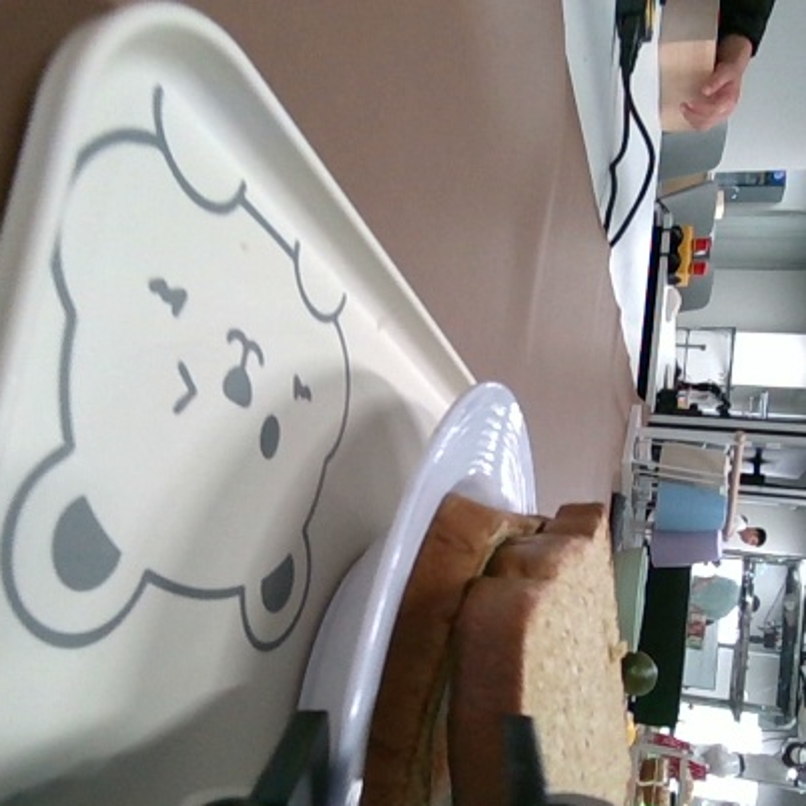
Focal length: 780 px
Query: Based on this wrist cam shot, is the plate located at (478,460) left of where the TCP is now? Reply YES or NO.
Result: NO
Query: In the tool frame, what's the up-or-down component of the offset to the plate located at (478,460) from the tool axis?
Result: Nudge it 6.5 centimetres up.
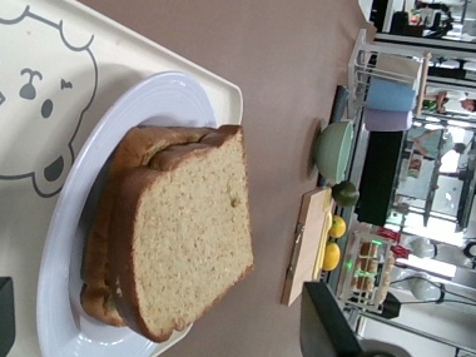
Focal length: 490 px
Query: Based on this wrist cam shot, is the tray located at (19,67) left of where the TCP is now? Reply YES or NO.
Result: YES
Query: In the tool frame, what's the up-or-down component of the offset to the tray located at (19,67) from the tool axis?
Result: Nudge it 8.3 centimetres up.
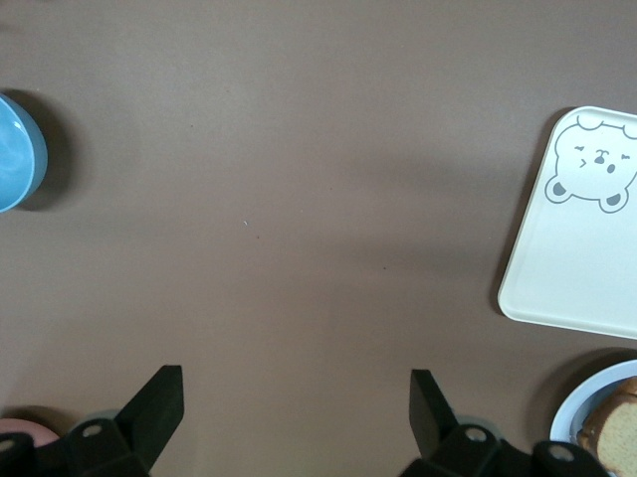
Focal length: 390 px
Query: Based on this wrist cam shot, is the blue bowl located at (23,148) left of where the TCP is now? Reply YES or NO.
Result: YES
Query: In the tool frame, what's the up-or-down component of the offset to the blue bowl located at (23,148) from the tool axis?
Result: Nudge it 14.4 centimetres up.
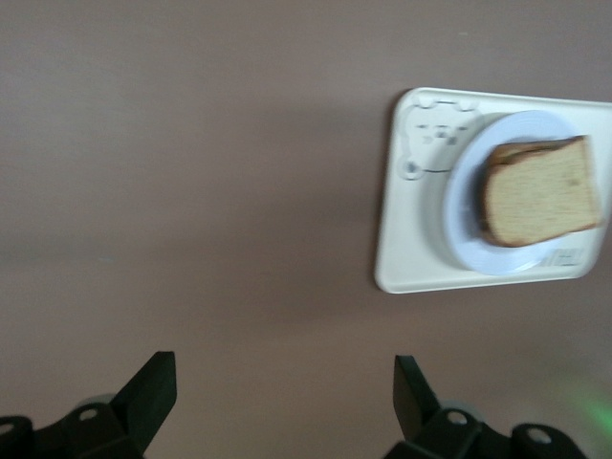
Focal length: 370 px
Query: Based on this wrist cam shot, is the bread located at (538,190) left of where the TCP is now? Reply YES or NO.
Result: NO
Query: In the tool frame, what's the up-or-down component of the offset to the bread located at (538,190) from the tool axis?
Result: Nudge it 8.9 centimetres up.
